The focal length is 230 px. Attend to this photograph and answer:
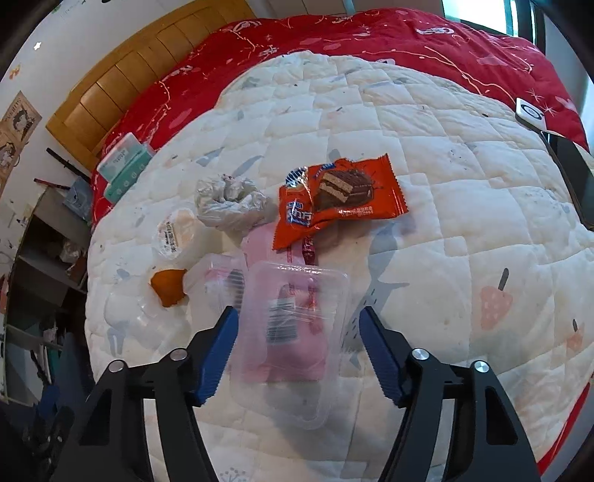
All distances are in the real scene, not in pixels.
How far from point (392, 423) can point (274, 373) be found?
0.083 m

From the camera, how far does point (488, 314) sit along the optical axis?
0.309 ft

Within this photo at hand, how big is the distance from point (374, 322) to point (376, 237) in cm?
7.6

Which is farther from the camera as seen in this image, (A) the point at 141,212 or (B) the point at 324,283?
(A) the point at 141,212

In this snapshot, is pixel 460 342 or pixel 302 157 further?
pixel 302 157

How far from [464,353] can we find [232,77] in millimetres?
828

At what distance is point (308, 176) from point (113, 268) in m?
0.311

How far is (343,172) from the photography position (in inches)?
6.26

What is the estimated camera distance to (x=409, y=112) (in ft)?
0.722

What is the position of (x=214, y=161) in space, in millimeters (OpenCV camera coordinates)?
(-116, -129, 293)

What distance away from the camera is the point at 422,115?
0.212 metres

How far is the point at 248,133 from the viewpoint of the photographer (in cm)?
30.0

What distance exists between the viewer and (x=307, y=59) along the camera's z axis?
0.411m

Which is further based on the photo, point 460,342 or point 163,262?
point 163,262

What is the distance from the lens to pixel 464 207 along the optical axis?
13.4 centimetres

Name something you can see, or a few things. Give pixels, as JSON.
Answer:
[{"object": "clear plastic tray", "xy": [290, 345]}]

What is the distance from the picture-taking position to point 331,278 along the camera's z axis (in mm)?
155

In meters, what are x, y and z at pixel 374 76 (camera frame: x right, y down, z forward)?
(0.134, -0.302, 0.288)
